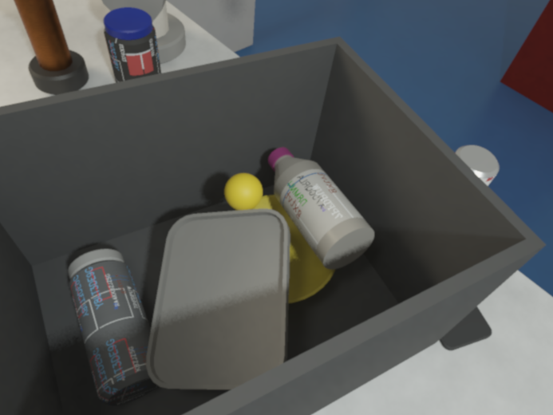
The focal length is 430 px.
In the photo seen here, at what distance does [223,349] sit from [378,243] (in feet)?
0.769

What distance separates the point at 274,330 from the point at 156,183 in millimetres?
228

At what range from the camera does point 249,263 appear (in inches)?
16.60

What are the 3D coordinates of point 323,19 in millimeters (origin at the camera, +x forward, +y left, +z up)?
(2574, -286, 1141)

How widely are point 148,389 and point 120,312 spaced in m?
0.081

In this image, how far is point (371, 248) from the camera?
0.541 meters

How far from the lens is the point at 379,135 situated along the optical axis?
17.76 inches

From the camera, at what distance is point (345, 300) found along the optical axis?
1.706ft

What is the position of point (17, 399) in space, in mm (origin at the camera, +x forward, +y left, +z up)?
(314, 188, -139)

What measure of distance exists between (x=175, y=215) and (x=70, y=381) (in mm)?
223

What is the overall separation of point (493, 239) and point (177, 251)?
0.302m

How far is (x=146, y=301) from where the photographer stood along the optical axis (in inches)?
19.52

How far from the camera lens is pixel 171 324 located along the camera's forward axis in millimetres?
412

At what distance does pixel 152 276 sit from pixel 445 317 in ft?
1.087

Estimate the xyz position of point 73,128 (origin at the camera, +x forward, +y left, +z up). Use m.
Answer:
(0.393, 0.186, 0.073)

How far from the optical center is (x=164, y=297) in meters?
0.427

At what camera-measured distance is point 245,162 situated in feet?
1.802

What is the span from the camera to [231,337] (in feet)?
1.288
